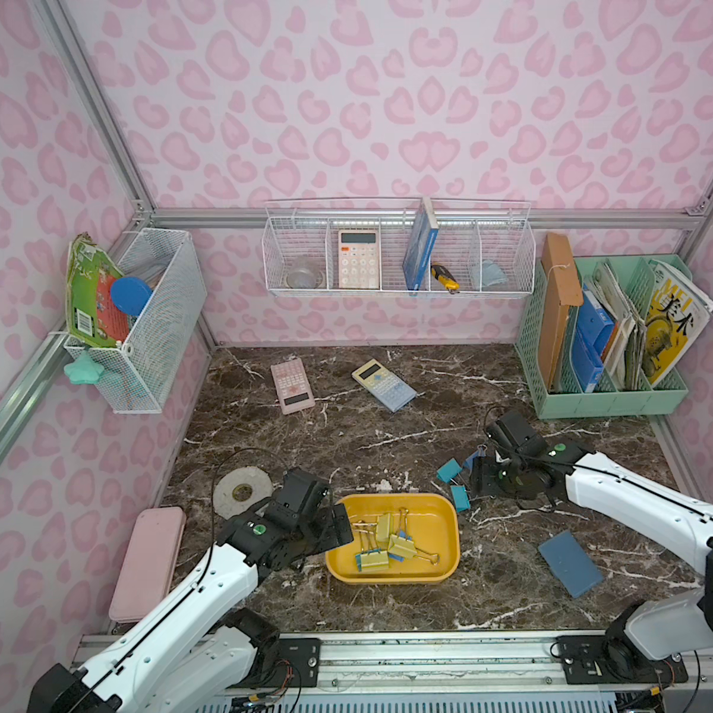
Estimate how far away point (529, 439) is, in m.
0.672
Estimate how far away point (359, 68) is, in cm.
78.6
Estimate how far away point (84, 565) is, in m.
0.794
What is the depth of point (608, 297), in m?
0.992
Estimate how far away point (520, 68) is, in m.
0.788
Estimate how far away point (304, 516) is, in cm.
64.0
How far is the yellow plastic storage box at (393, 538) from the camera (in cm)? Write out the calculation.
Real span ≈ 17.3 cm
Opposite edges: (393, 492), (393, 583)
Apparent span = 583 − 492 = 91 px
Focal length ≈ 440 px
Depth = focal length × real span / apparent span = 440 × 17.3 / 91 = 83.6 cm
